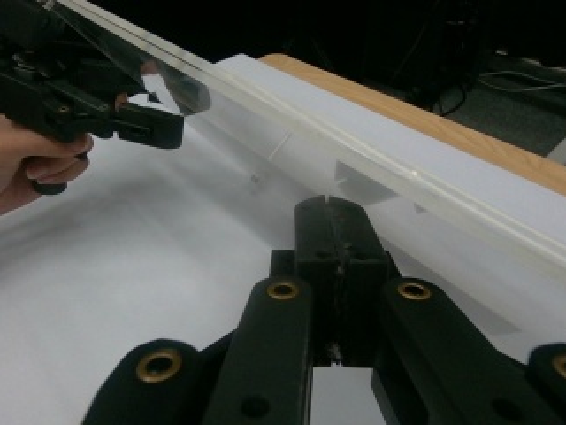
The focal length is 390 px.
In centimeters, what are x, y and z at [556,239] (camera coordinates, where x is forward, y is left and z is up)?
(31.6, -22.9, -2.3)

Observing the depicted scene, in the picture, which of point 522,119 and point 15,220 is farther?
point 522,119

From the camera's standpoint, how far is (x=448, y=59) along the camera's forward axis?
1.60 metres

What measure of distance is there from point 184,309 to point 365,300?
232 millimetres

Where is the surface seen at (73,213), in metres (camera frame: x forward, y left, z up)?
(0.366, 0.199, -0.001)

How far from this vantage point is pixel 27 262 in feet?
1.07

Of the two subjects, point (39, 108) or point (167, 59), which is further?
point (39, 108)

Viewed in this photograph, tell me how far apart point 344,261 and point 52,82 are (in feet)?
0.82

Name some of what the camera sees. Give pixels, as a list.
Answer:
- long clear plastic panel (409,167)

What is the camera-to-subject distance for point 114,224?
13.91 inches

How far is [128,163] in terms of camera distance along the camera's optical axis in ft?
1.36

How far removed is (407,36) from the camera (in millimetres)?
1482

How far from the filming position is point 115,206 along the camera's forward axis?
0.37m

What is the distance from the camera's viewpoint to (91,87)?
27.9 centimetres

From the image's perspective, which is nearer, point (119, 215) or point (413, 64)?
point (119, 215)

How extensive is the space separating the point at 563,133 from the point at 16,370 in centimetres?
182.5

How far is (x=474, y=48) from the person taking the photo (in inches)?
62.68

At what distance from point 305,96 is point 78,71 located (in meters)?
0.30
